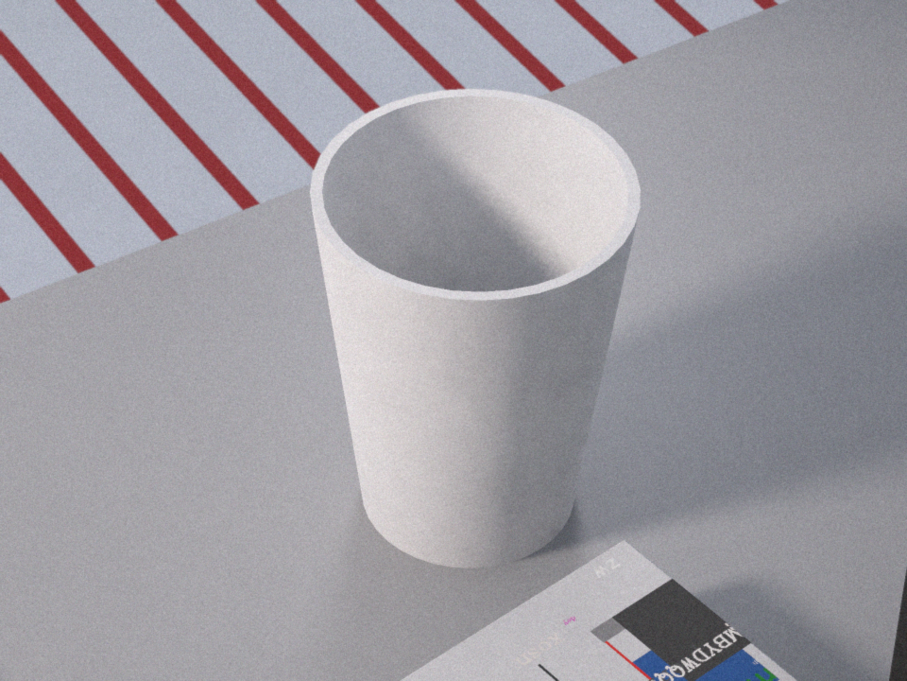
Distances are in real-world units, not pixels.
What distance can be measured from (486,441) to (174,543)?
0.096 m

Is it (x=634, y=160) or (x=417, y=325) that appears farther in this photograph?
(x=634, y=160)

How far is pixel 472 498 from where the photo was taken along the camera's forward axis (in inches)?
31.87

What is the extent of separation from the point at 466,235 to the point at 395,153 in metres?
0.034

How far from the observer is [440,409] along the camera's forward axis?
784 mm

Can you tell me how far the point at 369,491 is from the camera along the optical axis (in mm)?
831

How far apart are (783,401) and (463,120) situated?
13.2cm

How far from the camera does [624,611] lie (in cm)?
78.2

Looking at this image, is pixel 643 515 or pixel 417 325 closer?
pixel 417 325

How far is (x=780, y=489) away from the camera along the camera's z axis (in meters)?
0.854

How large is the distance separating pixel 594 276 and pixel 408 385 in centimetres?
5.5

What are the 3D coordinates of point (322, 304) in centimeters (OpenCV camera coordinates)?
(-3.7, -1.0, 90.7)

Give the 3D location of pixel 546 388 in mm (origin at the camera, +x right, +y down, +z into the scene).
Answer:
(23, 12, 784)

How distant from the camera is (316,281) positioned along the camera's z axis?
914mm

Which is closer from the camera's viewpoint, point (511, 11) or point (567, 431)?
point (567, 431)

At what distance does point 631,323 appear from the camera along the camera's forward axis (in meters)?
0.903

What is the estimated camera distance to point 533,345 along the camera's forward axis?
0.769 metres
